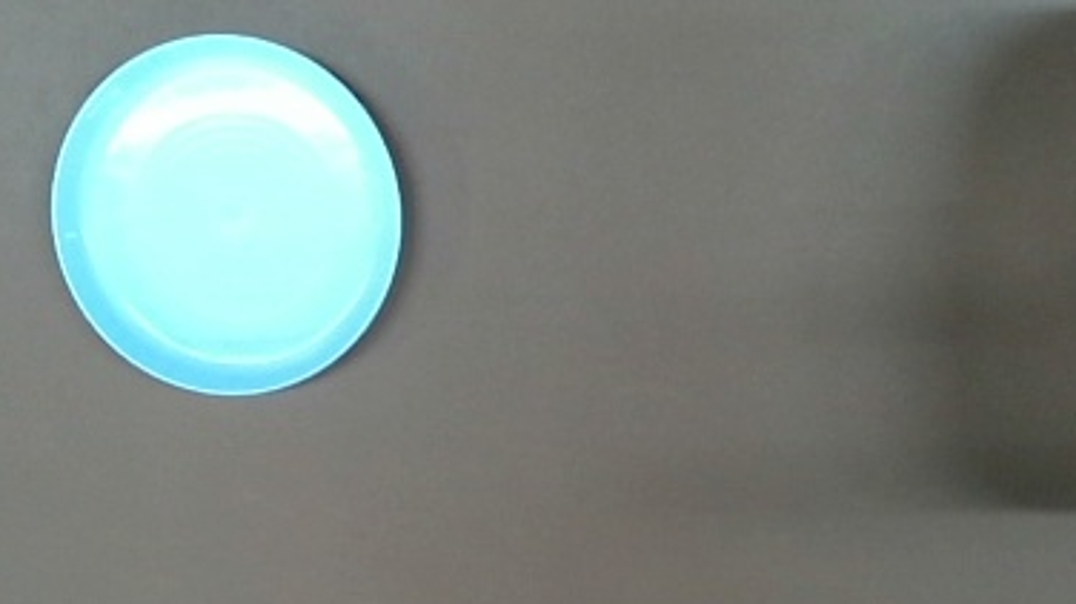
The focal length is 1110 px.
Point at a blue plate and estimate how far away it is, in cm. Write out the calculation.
Position in the image: (230, 218)
Edge pixels: (226, 35), (226, 393)
Span in pixels = 393 - 35 = 358 px
Physical span ≈ 18.5 cm
Depth = focal length × physical span / span in pixels = 1110 × 18.5 / 358 = 57.4 cm
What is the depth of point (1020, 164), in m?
0.560
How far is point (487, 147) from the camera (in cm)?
57.7
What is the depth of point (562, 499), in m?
0.611
